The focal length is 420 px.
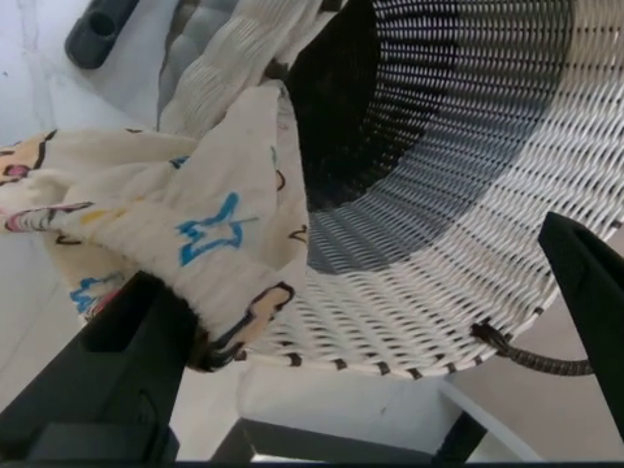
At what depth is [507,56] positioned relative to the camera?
51.0 centimetres

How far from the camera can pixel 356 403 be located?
1042 mm

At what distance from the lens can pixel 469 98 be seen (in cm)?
55.2

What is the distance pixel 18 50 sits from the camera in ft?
1.669

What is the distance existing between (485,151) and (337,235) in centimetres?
21.2

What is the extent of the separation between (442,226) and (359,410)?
0.737m

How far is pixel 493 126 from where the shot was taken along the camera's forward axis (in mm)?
520

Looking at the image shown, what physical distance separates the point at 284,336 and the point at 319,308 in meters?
0.069

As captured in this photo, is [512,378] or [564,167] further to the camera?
[512,378]

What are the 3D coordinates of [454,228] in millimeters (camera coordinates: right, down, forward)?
(161, -6, 465)

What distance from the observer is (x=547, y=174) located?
17.13 inches

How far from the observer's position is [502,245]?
413 mm

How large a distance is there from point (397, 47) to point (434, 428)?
1.104m

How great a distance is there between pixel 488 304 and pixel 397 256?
12.1 centimetres

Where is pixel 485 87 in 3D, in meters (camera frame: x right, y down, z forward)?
(0.228, -0.192, 0.536)

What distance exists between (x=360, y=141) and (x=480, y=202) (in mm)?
245

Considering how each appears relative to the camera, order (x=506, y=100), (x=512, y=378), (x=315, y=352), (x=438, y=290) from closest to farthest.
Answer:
(x=315, y=352), (x=438, y=290), (x=506, y=100), (x=512, y=378)

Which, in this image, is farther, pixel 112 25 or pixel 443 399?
pixel 443 399

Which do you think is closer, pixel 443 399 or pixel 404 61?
pixel 404 61

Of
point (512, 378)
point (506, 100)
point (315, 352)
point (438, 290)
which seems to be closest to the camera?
point (315, 352)

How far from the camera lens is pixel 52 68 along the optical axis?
530mm

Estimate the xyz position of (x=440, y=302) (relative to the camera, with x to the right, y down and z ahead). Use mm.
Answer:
(121, 64, 390)

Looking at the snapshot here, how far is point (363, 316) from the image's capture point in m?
0.368
